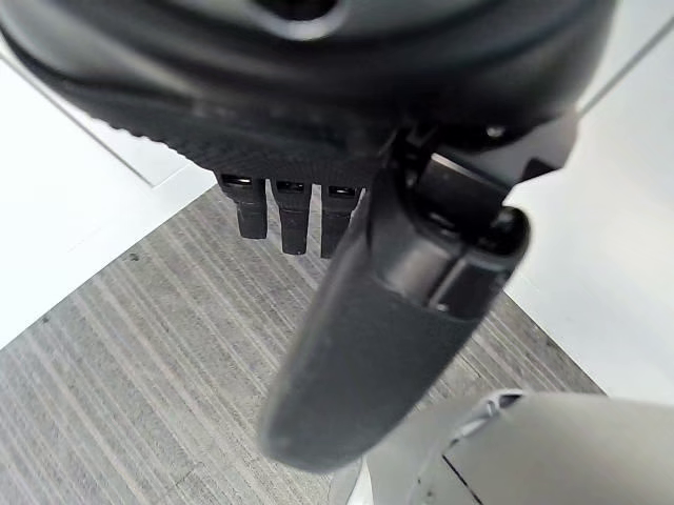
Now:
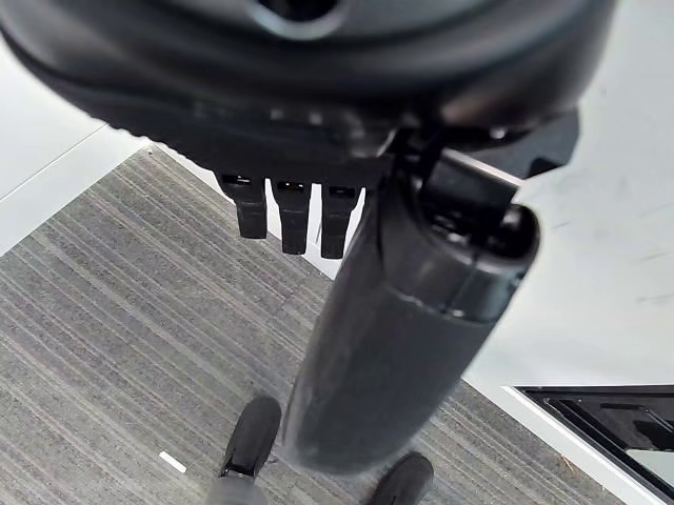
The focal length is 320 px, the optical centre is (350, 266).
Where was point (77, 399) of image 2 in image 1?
[244, 325]
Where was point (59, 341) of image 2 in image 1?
[235, 275]
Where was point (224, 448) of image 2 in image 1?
hidden
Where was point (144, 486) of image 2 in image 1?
hidden
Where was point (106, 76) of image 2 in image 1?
on the gripper
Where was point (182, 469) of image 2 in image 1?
hidden
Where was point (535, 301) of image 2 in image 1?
out of view
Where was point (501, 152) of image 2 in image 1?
on the gripper
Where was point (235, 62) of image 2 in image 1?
on the gripper
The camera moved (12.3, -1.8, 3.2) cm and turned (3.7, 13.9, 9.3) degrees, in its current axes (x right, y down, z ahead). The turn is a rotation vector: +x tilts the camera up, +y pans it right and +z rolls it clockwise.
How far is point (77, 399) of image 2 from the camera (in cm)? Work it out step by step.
In image 1: (244, 325)
Lens distortion: small
With the camera's turn undone = (244, 325) rotated by (-3.7, -13.9, -9.3) degrees = (161, 381)
Disparity in x = 161 − 77 = 84 px
Pixels from centre = 161 − 350 = -189 px
Depth = (focal length × move right − pixels from centre × move ahead) ÷ disparity = (320 × 12.3 − (-189) × 3.2) ÷ 84 = (3936 − (-604.8)) ÷ 84 = 4540.8 ÷ 84 = 54.1 cm
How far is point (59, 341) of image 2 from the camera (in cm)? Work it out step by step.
In image 1: (235, 275)
Lens distortion: small
With the camera's turn undone = (235, 275) rotated by (-3.7, -13.9, -9.3) degrees = (141, 326)
Disparity in x = 141 − 59 = 82 px
Pixels from centre = 141 − 350 = -209 px
Depth = (focal length × move right − pixels from centre × move ahead) ÷ disparity = (320 × 12.3 − (-209) × 3.2) ÷ 82 = (3936 − (-668.8)) ÷ 82 = 4604.8 ÷ 82 = 56.2 cm
